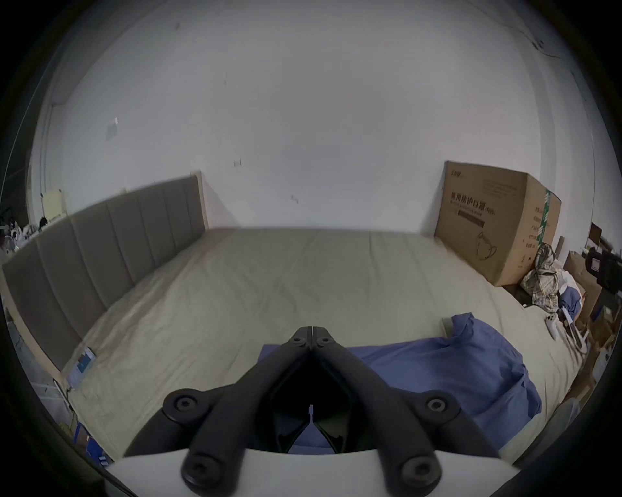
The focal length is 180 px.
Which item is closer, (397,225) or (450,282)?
(450,282)

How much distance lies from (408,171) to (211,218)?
4.021 feet

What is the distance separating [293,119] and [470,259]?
112.3cm

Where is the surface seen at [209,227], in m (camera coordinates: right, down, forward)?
(-0.591, -0.127, 0.958)

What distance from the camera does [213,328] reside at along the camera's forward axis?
0.363 meters

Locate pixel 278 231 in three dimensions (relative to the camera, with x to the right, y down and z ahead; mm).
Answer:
(-160, -85, 886)

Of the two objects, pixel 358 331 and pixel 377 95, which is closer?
pixel 358 331

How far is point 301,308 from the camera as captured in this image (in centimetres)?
44.7

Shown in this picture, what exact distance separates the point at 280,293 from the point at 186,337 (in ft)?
0.894

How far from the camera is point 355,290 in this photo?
1.694 ft

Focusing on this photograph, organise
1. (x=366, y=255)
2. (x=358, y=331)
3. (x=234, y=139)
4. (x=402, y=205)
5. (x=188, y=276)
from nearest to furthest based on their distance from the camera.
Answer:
(x=358, y=331)
(x=188, y=276)
(x=366, y=255)
(x=234, y=139)
(x=402, y=205)

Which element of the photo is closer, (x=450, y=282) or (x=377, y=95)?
(x=450, y=282)

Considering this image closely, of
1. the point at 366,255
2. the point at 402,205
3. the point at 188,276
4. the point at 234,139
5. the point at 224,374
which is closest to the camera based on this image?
the point at 224,374

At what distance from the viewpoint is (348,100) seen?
2.428 ft

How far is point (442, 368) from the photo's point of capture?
0.878ft

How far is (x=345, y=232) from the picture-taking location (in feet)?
2.989

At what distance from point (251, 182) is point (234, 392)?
104.3 cm

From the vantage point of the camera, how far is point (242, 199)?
0.996 metres

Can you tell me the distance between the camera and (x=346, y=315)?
42.8 centimetres

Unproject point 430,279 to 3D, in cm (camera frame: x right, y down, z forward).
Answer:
(42.6, 10.7, 56.7)

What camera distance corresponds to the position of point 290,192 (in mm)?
981

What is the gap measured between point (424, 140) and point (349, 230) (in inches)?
28.03

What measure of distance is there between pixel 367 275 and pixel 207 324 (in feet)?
1.617
